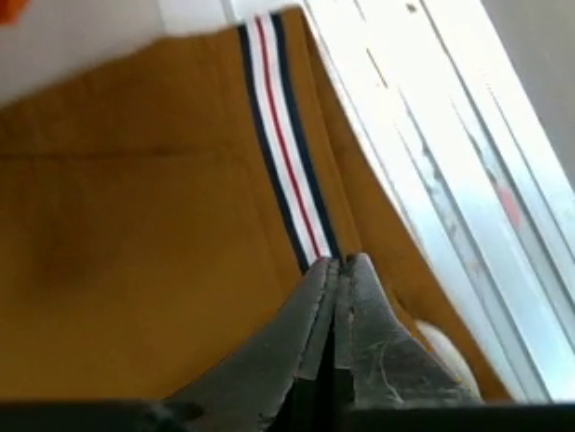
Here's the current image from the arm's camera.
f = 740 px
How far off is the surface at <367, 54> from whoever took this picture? 358 mm
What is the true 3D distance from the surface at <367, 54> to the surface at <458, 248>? 105 mm
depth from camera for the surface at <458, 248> 352 mm
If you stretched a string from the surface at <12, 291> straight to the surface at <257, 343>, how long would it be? 295 mm
